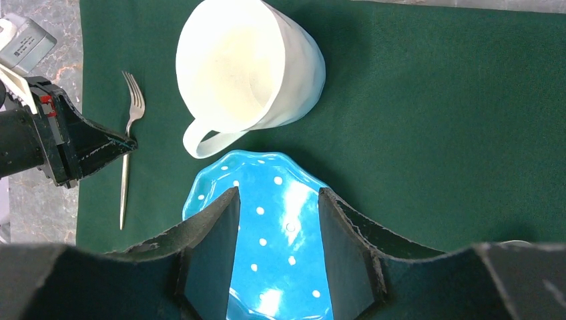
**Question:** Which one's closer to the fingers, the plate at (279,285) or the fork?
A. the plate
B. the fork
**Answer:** A

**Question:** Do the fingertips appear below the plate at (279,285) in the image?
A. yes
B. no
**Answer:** B

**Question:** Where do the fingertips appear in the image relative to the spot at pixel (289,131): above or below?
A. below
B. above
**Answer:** A

